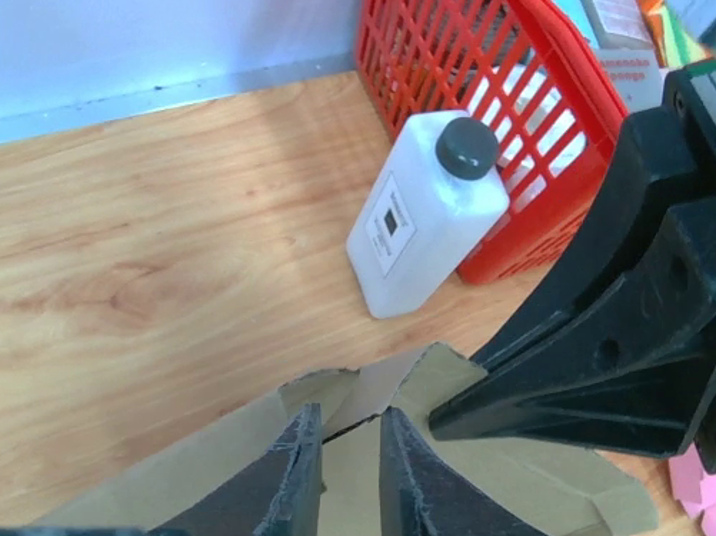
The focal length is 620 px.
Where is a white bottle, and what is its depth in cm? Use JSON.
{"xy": [439, 197], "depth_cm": 36.0}
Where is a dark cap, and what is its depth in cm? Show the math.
Location: (468, 146)
Endpoints: (440, 135), (495, 162)
Size in the image = √((495 − 440)² + (162 − 135)²) = 61 px
True size ≈ 3.5 cm
Depth = focal length × true size ÷ size in the image = 620 × 3.5 ÷ 61 = 35.6 cm
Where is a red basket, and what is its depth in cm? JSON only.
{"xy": [489, 55], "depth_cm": 38.9}
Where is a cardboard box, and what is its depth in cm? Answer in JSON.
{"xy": [548, 479], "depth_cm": 27.3}
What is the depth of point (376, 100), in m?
0.560
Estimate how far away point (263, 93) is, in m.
0.548
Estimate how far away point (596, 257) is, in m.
0.155
